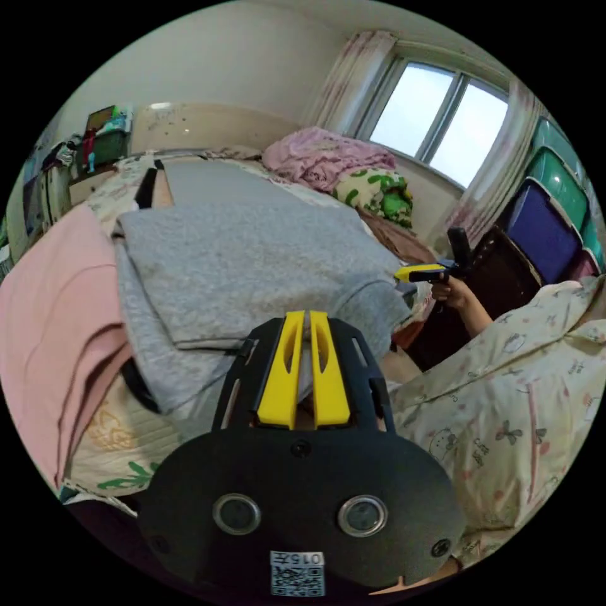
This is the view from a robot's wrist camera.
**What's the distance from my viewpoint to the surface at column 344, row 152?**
Close to 1006 millimetres.

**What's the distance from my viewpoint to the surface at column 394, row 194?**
Close to 1135 millimetres.

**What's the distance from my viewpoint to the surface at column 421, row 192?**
Close to 1227 millimetres.

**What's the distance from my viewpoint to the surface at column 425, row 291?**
Close to 680 millimetres.

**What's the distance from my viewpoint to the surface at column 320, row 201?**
Close to 800 millimetres.

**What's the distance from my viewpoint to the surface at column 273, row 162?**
Close to 1162 millimetres.

